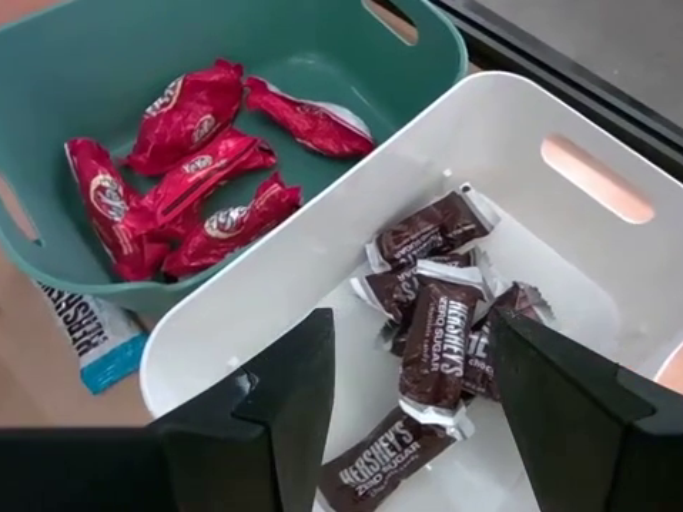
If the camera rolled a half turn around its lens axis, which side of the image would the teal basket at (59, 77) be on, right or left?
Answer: right
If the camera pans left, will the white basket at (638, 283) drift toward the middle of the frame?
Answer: no
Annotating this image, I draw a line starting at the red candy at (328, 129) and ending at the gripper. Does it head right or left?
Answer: right
